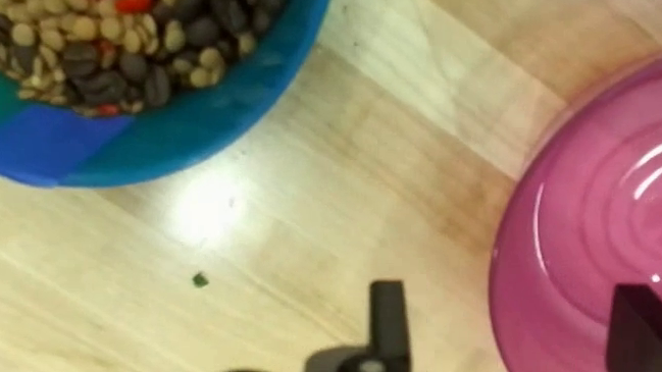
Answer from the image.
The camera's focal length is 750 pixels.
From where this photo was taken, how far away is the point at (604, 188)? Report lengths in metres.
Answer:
0.215m
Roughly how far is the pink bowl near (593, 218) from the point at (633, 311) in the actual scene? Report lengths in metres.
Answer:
0.072m
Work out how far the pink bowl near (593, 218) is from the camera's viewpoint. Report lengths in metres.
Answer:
0.218m
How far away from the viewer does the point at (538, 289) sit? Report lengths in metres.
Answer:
0.221m
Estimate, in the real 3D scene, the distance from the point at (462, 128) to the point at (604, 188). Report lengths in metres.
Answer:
0.045m
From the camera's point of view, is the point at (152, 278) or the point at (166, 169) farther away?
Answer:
The point at (152, 278)
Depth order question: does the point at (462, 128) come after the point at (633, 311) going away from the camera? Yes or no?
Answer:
Yes
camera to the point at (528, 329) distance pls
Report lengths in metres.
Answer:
0.215m
